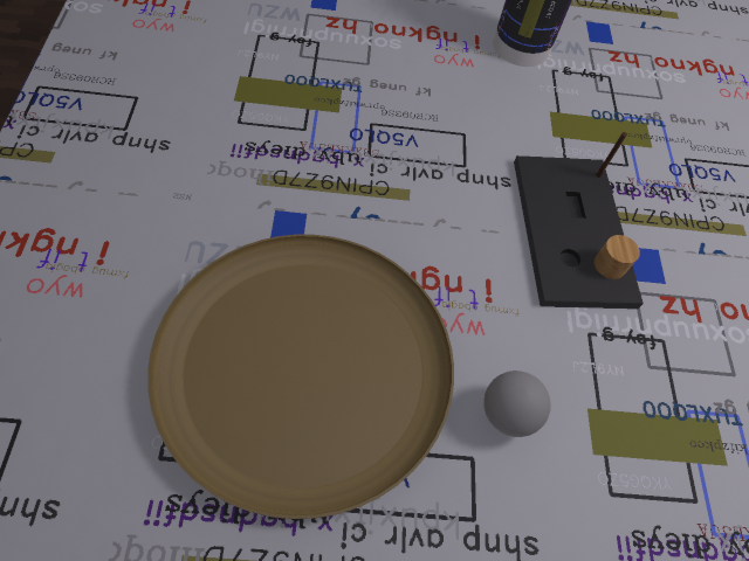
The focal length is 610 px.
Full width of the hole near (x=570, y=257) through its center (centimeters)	1.5
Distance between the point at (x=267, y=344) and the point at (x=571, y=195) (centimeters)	26.5
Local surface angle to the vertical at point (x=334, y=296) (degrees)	90
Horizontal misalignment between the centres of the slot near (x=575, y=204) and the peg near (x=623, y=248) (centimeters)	5.7
